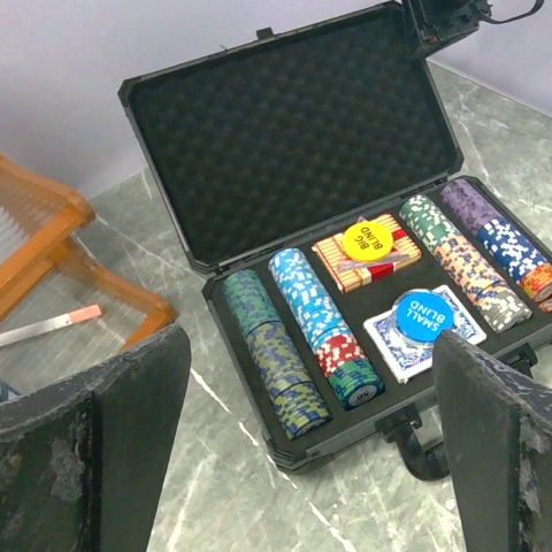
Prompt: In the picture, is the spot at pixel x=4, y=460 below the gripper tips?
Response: Yes

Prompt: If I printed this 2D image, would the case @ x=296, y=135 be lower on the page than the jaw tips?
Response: No

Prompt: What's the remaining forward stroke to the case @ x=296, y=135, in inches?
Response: About 15.4 inches

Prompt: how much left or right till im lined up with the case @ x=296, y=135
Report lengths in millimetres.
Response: Left: 35 millimetres

